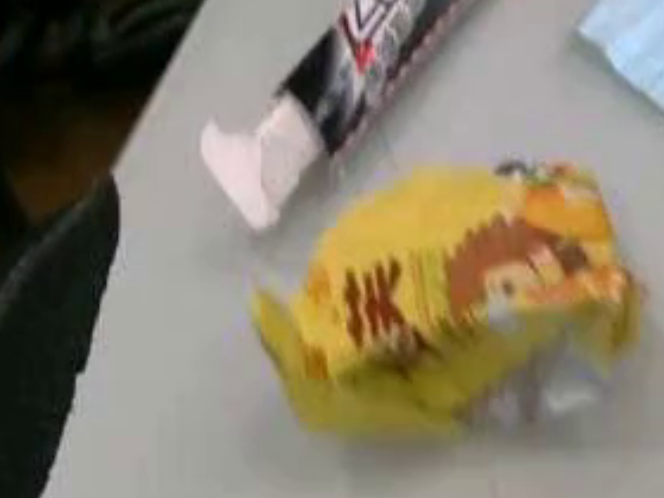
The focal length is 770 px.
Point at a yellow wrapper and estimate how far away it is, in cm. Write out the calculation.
Position in the image: (456, 273)
Edges: (278, 367), (612, 230)
Span in pixels = √((612 − 278)² + (367 − 230)²) = 361 px
Actual span ≈ 9.6 cm
Distance = focal length × actual span ÷ span in pixels = 770 × 9.6 ÷ 361 = 20.5 cm
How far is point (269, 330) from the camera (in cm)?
19.6
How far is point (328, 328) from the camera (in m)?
0.204
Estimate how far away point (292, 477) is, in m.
0.221
